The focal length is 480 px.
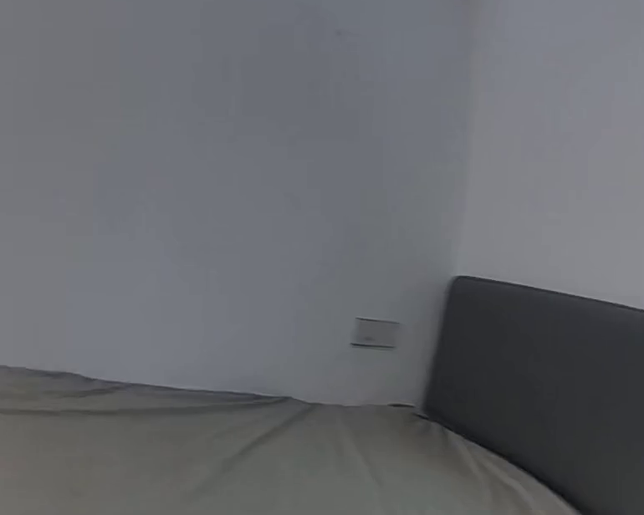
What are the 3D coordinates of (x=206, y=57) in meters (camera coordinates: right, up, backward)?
(-0.328, 0.632, -1.381)

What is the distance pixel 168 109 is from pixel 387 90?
0.76 meters

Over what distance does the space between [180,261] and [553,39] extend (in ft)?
4.65

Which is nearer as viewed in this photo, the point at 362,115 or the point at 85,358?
the point at 85,358

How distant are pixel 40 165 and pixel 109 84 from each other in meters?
0.33

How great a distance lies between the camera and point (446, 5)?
172.1 centimetres

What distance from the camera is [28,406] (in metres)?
0.96

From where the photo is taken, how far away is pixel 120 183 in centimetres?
129.8

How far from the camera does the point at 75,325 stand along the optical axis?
1.26m

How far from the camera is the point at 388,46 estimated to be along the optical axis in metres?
1.62

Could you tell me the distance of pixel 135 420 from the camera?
1076 millimetres

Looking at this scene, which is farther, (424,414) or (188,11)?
(424,414)

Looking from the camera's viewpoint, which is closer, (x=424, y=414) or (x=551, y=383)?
(x=551, y=383)

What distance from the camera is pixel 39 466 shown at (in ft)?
2.40

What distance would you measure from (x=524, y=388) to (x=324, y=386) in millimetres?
661

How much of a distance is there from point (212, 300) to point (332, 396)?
54.6cm

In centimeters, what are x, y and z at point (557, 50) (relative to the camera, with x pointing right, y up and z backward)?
(80.1, 65.7, -138.1)

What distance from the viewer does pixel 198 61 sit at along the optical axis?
4.502 feet

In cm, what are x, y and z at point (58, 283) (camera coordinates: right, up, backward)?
(-76.2, -7.1, -123.8)

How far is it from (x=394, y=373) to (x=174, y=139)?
3.596 feet

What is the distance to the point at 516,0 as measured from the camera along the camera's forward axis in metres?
1.55
